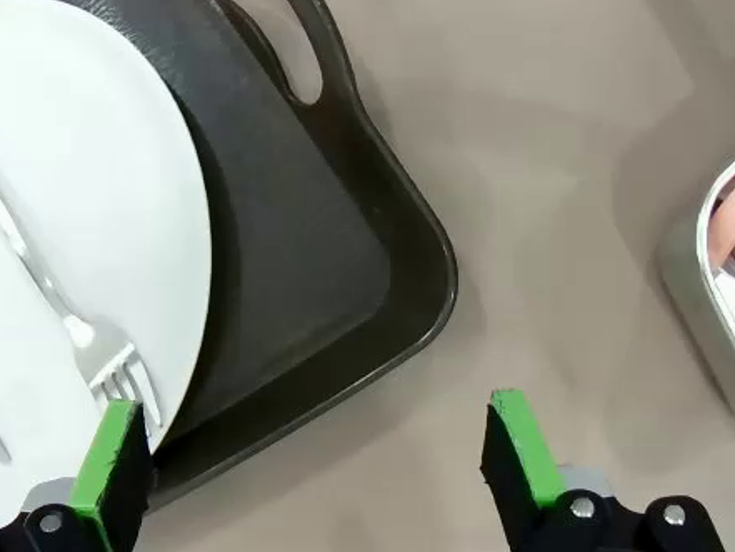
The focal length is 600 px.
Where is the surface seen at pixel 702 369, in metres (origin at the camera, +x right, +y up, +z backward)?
(0.147, -0.042, -0.237)

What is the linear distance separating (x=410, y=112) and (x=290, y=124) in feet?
0.165

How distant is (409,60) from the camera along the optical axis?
247 mm

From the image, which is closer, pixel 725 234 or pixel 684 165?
pixel 725 234

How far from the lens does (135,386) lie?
0.726 feet

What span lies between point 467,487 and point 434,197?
119 millimetres

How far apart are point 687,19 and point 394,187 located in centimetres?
17.2

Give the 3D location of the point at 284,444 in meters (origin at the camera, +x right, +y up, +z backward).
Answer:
(-0.033, -0.069, -0.240)

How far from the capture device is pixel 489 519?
0.236 meters

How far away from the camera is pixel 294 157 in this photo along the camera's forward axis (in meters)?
0.243

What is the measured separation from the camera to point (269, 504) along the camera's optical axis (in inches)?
9.39

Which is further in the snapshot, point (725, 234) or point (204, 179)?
point (204, 179)

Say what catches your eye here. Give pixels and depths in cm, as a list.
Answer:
- fork (29, 252): 22.9 cm

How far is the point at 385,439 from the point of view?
9.41 inches

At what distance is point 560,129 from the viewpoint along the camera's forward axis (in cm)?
24.4

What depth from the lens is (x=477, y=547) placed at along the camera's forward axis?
0.772 feet

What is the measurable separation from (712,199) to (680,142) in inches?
2.81

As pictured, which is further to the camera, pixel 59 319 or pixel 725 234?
pixel 59 319
